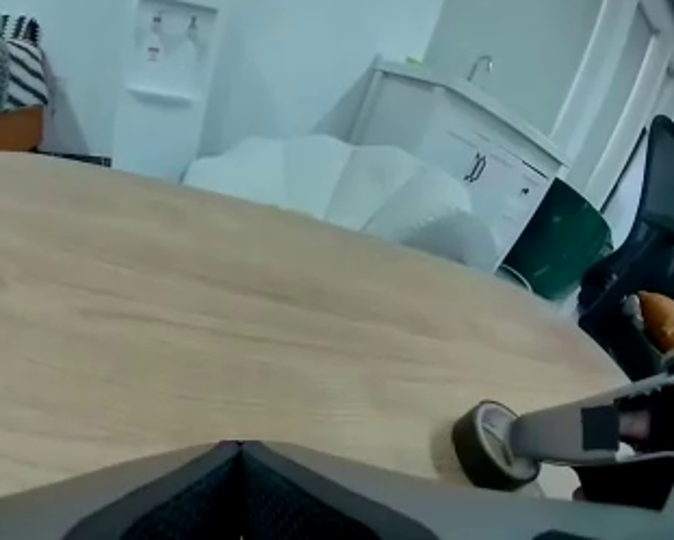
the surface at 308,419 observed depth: 15.4 cm
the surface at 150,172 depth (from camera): 96.6 cm
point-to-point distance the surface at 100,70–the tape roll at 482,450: 149.0 cm
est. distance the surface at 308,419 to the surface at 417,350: 11.5 cm
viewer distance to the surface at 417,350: 24.3 cm
